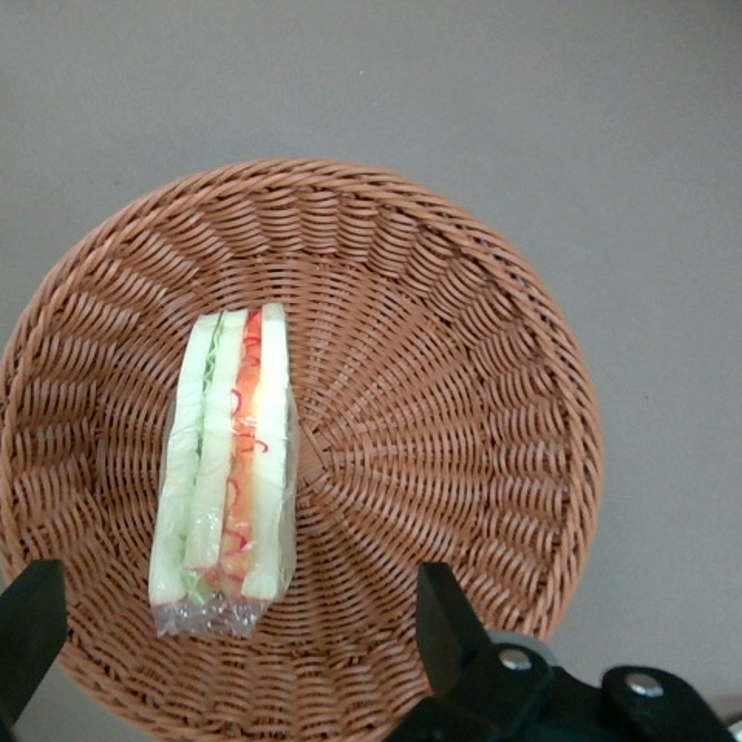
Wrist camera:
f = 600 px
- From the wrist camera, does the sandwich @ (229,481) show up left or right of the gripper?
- For the sandwich @ (229,481), it's left.
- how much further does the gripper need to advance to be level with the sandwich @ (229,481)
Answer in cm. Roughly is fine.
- About 7 cm, forward only.
